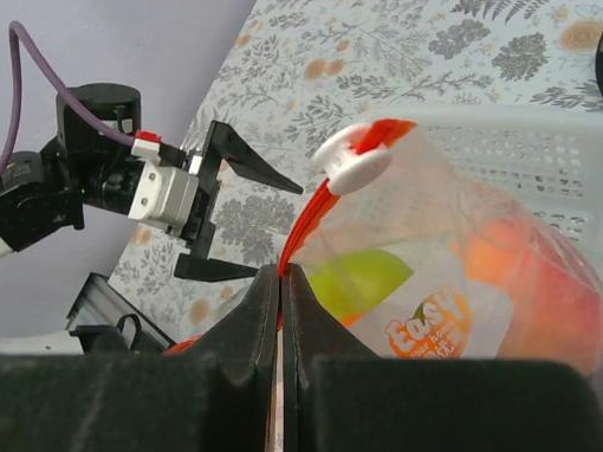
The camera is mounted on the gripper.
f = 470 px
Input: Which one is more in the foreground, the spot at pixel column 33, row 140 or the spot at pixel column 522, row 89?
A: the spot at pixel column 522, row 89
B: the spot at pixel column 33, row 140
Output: A
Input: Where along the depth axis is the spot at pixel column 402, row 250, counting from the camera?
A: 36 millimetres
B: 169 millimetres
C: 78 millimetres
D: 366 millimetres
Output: B
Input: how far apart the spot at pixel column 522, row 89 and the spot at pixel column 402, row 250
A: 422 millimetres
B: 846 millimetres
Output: A
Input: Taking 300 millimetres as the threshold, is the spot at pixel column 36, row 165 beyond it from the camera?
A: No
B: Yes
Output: B
